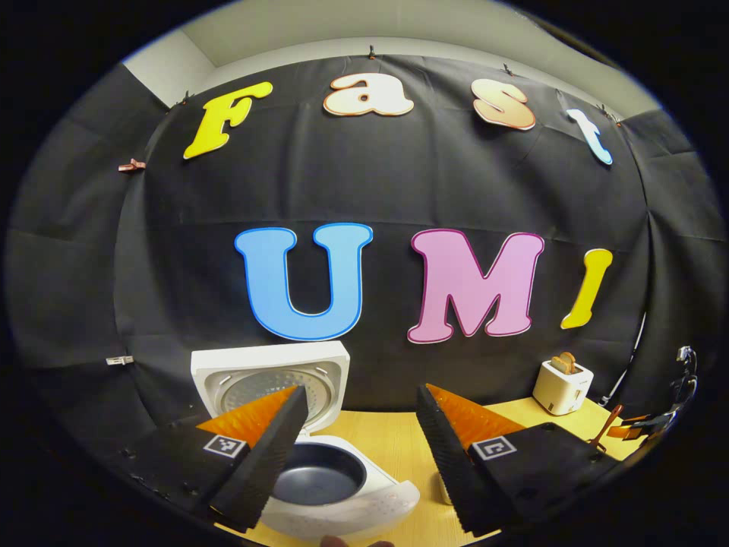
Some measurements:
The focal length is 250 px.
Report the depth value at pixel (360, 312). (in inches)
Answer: 22.2 in
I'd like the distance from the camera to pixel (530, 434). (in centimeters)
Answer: 5.8 cm
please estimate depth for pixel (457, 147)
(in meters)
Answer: 0.505 m
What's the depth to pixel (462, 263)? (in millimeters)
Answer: 534 mm
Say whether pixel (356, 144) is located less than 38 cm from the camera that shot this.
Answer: no
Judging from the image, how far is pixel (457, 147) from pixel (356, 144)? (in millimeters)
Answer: 254 mm
